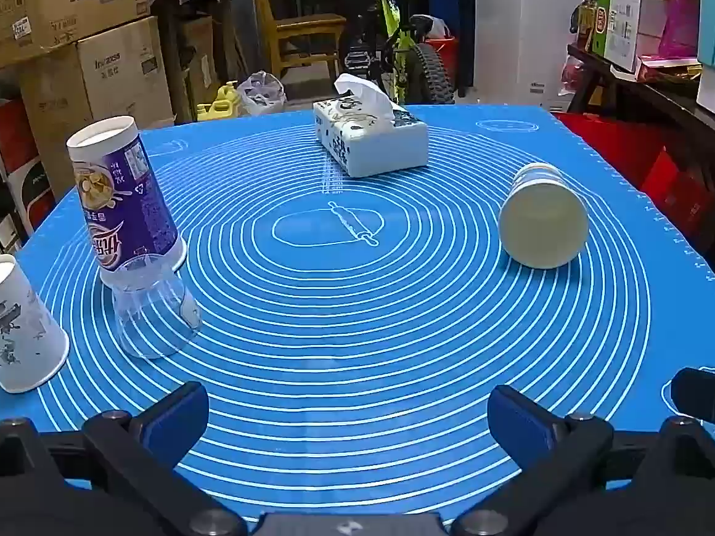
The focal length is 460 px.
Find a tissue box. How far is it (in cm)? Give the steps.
Position in the image: (369, 136)
Edge pixels: (342, 170), (395, 103)
Span in the image = sqrt((395 - 342)**2 + (170 - 103)**2) = 85 px
Physical span ~ 8.8 cm
Distance = focal length * physical span / span in the image = 460 * 8.8 / 85 = 47.6 cm
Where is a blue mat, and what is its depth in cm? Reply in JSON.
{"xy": [350, 344], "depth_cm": 28.4}
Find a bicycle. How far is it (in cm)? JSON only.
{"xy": [394, 36], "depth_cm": 117.0}
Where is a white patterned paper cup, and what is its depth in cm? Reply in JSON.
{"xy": [11, 328], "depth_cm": 23.6}
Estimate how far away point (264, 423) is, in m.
0.240
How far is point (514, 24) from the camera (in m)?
1.346
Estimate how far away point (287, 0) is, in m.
2.706
